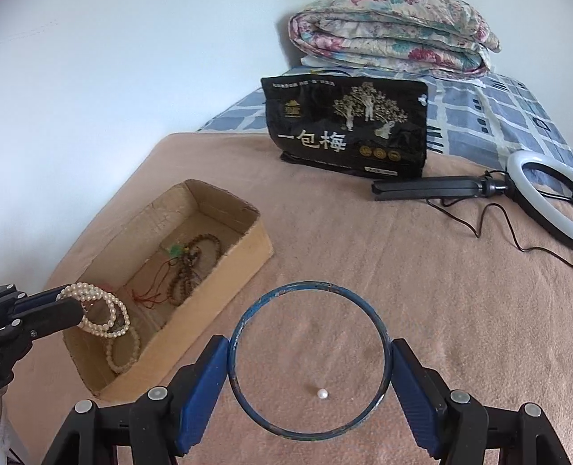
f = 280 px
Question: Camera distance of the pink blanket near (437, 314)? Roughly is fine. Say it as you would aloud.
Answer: Twenty-three centimetres

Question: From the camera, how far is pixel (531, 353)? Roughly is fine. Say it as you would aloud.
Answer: Seventeen centimetres

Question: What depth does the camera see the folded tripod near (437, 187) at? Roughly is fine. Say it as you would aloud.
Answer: Thirty-two centimetres

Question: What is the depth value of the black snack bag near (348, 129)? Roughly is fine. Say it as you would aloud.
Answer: Thirty-five centimetres

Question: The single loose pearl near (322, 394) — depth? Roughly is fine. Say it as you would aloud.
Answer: Twenty centimetres

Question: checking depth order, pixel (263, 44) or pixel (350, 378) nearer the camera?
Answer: Pixel (350, 378)

